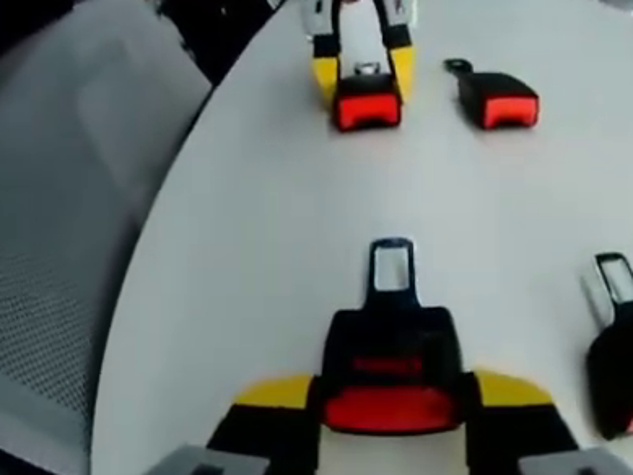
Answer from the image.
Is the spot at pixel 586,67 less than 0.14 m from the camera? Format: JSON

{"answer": false}

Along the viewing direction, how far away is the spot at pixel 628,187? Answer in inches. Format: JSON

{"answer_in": 6.1}

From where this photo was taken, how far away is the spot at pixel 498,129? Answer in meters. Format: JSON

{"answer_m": 0.221}

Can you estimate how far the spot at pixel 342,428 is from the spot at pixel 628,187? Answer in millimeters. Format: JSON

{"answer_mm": 226}

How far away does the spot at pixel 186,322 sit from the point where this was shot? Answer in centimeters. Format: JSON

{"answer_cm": 16.7}

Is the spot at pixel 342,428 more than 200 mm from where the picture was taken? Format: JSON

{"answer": false}

